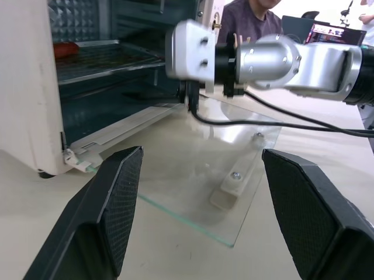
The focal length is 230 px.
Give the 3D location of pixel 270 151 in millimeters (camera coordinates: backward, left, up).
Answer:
(-96, -35, -4)

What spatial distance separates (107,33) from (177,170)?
1.025 ft

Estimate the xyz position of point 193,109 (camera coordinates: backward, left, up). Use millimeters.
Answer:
(-267, -7, 36)

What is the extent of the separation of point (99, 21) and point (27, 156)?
0.310 metres

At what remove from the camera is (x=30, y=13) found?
0.141 meters

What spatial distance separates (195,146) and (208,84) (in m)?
0.094

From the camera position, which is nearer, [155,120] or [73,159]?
[73,159]

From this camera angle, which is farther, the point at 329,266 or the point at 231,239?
the point at 231,239

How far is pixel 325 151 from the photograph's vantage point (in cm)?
33.5

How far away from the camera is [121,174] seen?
7.3cm

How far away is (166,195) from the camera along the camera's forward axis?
0.745 feet

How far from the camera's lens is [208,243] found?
0.189 meters

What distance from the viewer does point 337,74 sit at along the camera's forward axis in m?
0.250

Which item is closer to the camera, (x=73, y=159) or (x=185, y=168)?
(x=73, y=159)

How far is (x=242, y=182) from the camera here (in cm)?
25.6

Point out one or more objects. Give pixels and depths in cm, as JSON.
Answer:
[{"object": "white bar handle", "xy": [232, 185], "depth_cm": 25.1}]

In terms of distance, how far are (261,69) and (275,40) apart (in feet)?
0.107

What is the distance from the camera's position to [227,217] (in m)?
0.214
